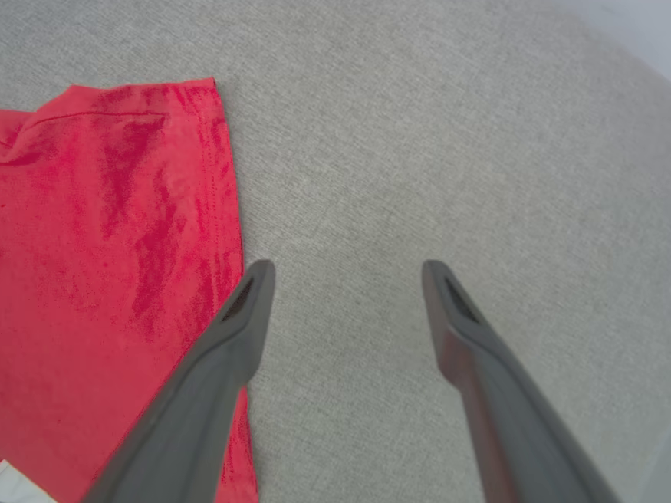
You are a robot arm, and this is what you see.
Estimate the camera's range to the surface at (54, 133). [meters]
=> 0.212 m
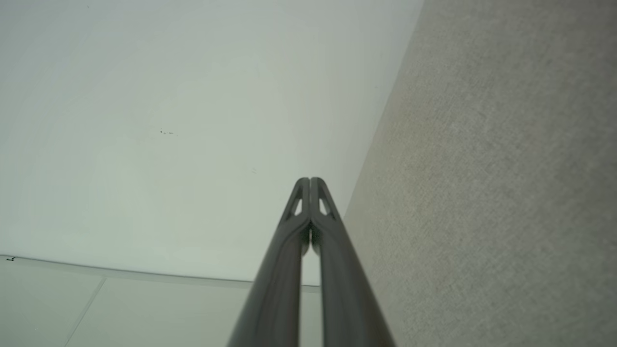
Estimate the camera's range to the surface at (351, 96). [meters]
=> 0.588 m
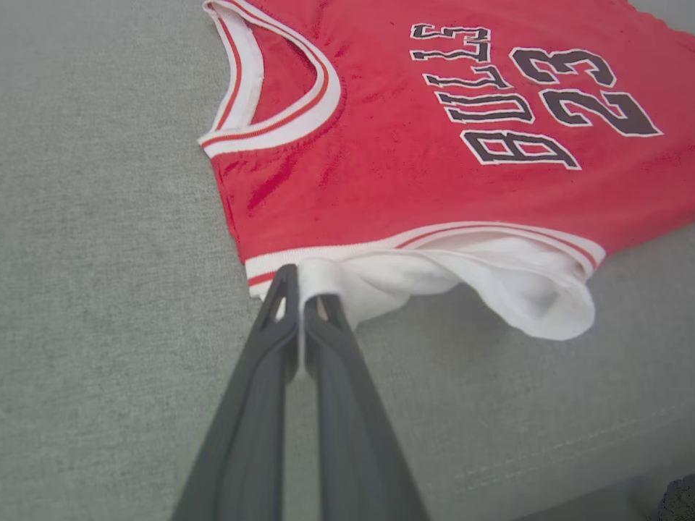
Estimate the camera's range to the surface at (679, 424). [meters]
=> 0.185 m
